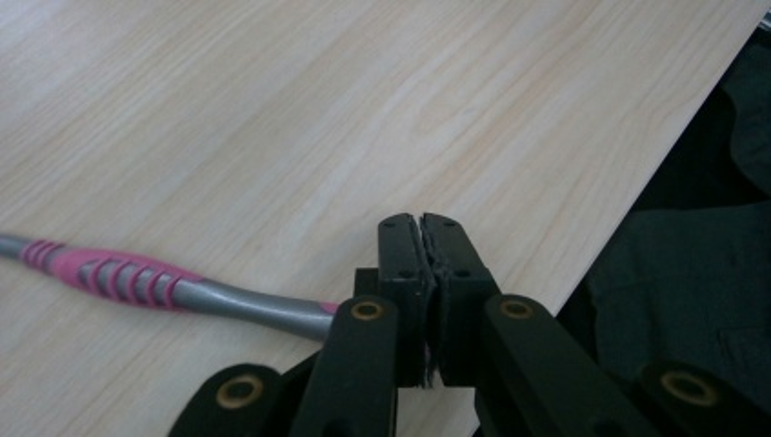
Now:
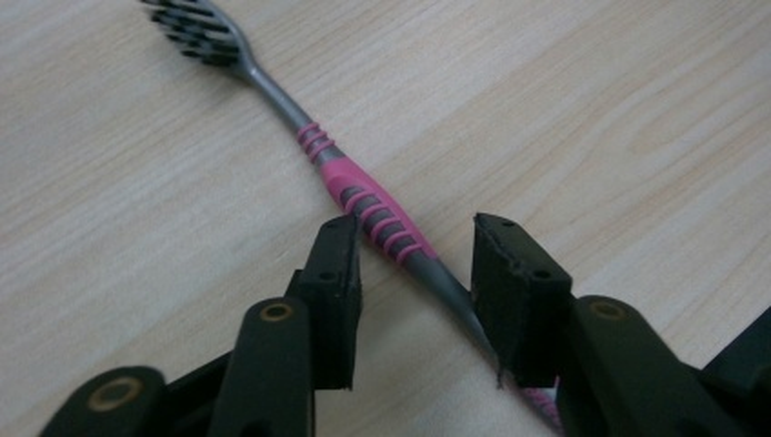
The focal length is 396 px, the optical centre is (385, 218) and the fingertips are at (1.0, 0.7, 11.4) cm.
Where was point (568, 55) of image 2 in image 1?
[335, 62]
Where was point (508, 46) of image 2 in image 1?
[272, 69]
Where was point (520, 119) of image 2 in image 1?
[296, 130]
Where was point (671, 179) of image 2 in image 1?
[465, 148]
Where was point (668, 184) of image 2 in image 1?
[462, 154]
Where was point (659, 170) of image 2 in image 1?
[449, 143]
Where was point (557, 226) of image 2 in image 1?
[350, 223]
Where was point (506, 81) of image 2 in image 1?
[275, 100]
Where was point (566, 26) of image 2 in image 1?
[329, 37]
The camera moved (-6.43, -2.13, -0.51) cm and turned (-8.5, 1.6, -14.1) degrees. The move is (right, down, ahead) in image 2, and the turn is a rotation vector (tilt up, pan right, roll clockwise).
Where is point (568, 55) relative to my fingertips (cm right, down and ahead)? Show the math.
Same point in image 1: (335, 62)
Lens distortion: small
Corrected for the turn = (335, 62) rotated by (8.5, -1.6, 14.1) degrees = (370, -20)
Shift in x = 370 - 568 = -198 px
Pixels from centre = 370 - 385 = -15 px
Depth = (focal length * move right - pixels from centre * move ahead) / shift = (396 * (-6.43) - (-15) * (-0.51)) / (-198) = (-2546.28 - 7.65) / (-198) = -2553.93 / (-198) = 12.9 cm
Right of the camera = (x - centre x) * depth / focal length = (568 - 385) * 12.9 / 396 = 6.0 cm
Down from the camera = (y - centre y) * depth / focal length = (55 - 218) * 12.9 / 396 = -5.3 cm
From the fingertips = (right, down, depth) - fingertips = (6.0, -5.3, 12.9) - (1.0, 0.7, 11.4) = (5.0, -6.0, 1.5) cm
If I closed now, would that point be between the fingertips? no
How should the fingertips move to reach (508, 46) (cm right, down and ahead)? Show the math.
Same point in image 1: (272, 69)
Lens distortion: small
Corrected for the turn = (272, 69) rotated by (8.5, -1.6, 14.1) degrees = (302, -31)
Shift in x = 302 - 508 = -206 px
Pixels from centre = 302 - 385 = -83 px
Depth = (focal length * move right - pixels from centre * move ahead) / shift = (396 * (-6.43) - (-83) * (-0.51)) / (-206) = (-2546.28 - 42.33) / (-206) = -2588.61 / (-206) = 12.6 cm
Right of the camera = (x - centre x) * depth / focal length = (508 - 385) * 12.6 / 396 = 3.9 cm
Down from the camera = (y - centre y) * depth / focal length = (46 - 218) * 12.6 / 396 = -5.5 cm
From the fingertips = (right, down, depth) - fingertips = (3.9, -5.5, 12.6) - (1.0, 0.7, 11.4) = (2.9, -6.2, 1.2) cm
If I closed now, would that point be between the fingertips? no
